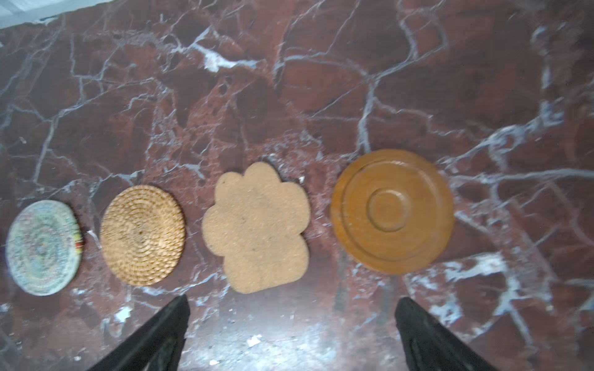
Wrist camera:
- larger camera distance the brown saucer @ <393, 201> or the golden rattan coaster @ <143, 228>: golden rattan coaster
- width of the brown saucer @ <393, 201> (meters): 0.107
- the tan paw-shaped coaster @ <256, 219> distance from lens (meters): 0.220
